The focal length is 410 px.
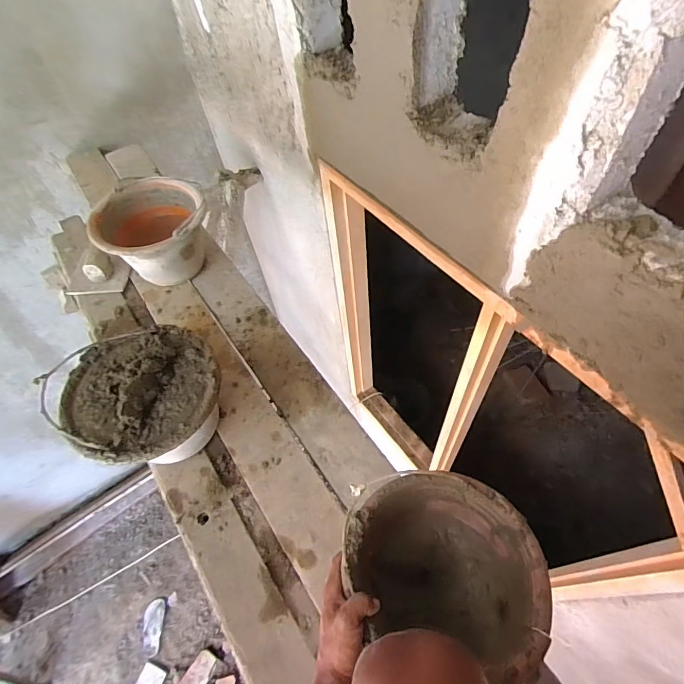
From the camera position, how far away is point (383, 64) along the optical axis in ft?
2.229

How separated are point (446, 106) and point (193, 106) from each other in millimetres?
1329

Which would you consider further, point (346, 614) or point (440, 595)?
point (440, 595)

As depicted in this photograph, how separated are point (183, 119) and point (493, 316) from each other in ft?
4.981

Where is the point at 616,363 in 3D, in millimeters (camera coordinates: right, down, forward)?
(405, 33, 583)

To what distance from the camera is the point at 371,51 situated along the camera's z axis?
27.14 inches

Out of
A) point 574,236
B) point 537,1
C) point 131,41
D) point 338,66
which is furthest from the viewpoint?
point 131,41

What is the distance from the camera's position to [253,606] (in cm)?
62.6

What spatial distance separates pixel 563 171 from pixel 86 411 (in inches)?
30.46

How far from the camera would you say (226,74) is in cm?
134.7

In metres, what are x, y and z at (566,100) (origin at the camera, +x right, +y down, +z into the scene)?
(0.252, -0.270, 0.457)

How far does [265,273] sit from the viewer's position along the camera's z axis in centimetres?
230.5

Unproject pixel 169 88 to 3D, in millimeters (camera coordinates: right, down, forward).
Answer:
(-647, -950, 1593)

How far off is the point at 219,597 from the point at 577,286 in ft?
2.380

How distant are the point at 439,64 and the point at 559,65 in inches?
10.47

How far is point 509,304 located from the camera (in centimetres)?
71.9

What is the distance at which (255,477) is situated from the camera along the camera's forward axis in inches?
29.07

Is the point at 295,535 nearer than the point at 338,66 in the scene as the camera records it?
Yes

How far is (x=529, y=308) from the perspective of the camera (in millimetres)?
671

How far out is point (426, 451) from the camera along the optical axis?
1.918 m

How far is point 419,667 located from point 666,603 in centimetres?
87.8

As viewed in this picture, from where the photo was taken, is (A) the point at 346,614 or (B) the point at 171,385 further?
(B) the point at 171,385

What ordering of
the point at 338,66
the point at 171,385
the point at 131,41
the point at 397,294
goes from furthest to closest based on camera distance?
the point at 397,294, the point at 131,41, the point at 338,66, the point at 171,385
